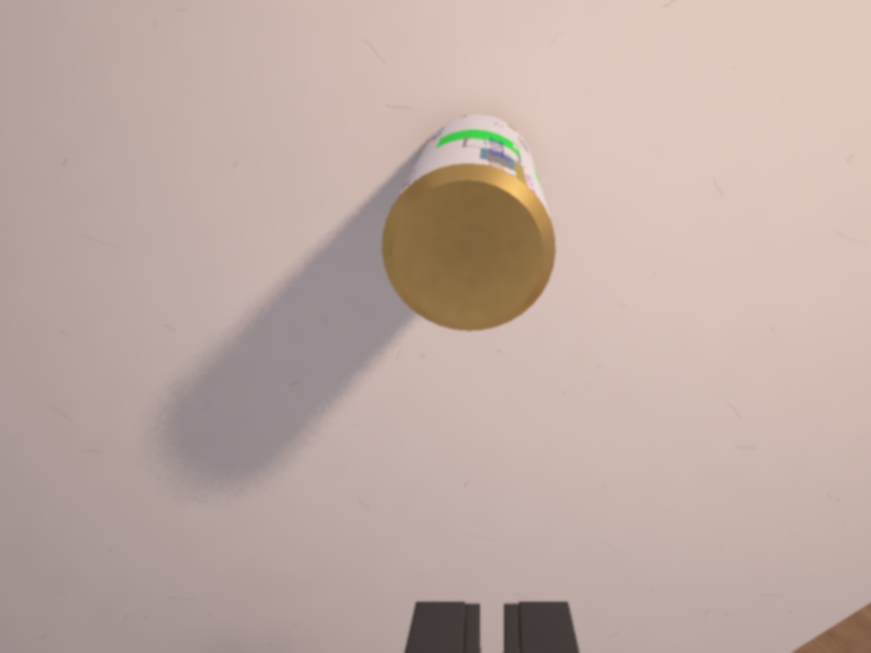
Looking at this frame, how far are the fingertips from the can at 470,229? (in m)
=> About 0.116 m
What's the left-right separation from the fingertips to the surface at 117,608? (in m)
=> 0.240 m to the left
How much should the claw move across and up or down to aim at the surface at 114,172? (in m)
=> 0.181 m to the left; 0.025 m up
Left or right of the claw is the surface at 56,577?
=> Left
